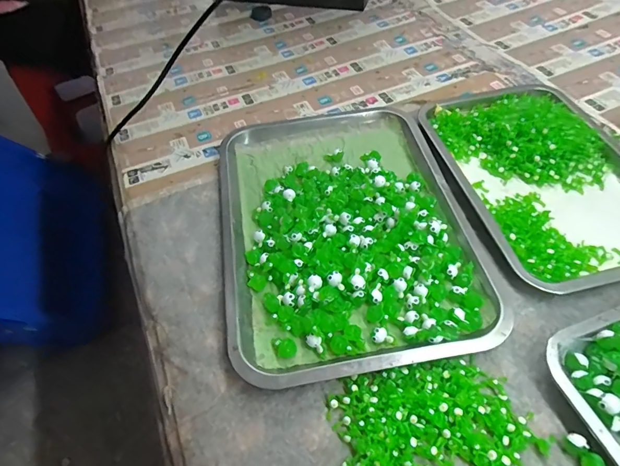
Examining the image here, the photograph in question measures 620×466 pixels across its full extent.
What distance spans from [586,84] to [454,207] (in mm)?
342

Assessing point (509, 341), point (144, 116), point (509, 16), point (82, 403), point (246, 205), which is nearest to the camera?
point (509, 341)

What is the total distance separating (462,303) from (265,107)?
401 millimetres

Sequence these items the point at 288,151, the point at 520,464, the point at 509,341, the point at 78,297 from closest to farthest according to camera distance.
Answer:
the point at 520,464, the point at 509,341, the point at 288,151, the point at 78,297

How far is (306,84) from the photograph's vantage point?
0.623m

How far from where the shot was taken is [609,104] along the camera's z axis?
0.551m

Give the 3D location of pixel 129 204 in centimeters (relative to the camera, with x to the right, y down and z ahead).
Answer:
(-22.2, -3.5, 48.2)

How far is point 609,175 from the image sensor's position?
1.533 feet

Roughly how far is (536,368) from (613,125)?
0.374 meters

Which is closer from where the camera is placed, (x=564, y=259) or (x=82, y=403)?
(x=564, y=259)

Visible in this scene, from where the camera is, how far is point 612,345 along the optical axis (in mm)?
330

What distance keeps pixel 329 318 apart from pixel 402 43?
1.764 feet

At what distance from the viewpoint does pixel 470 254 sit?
0.403 metres

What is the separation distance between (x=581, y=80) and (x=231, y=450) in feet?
2.224

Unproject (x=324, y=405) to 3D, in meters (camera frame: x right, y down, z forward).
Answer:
(0.012, 0.148, 0.335)

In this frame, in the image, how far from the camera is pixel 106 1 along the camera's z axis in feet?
2.839

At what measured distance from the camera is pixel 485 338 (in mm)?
345

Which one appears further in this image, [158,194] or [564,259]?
[158,194]

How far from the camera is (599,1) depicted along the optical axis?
716mm

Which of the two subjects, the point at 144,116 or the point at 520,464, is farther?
the point at 144,116

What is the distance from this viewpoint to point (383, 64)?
647mm

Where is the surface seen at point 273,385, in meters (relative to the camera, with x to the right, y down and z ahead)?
(-0.031, 0.127, 0.326)

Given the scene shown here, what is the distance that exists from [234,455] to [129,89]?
0.580 m
